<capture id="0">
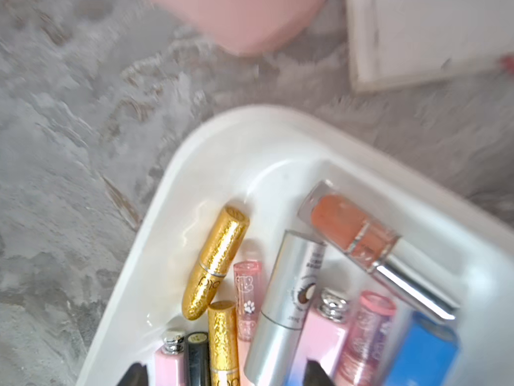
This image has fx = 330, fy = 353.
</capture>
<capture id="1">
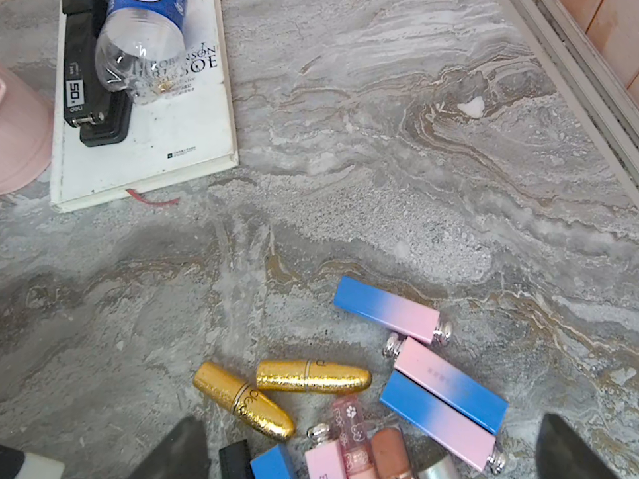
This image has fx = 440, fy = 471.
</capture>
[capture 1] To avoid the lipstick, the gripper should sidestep right.
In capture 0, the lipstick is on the right.
